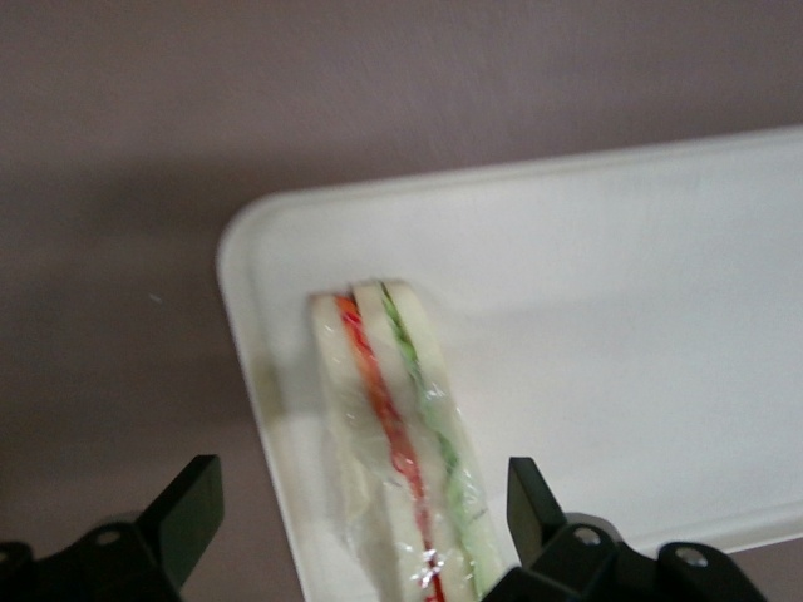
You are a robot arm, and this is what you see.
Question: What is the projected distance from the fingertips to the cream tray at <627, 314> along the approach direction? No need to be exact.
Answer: around 10 centimetres

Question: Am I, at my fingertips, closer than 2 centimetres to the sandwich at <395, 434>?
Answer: no

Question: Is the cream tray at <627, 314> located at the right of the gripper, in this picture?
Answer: yes

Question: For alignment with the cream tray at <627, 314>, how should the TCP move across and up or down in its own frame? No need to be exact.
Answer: 13 centimetres to the right and 3 centimetres up

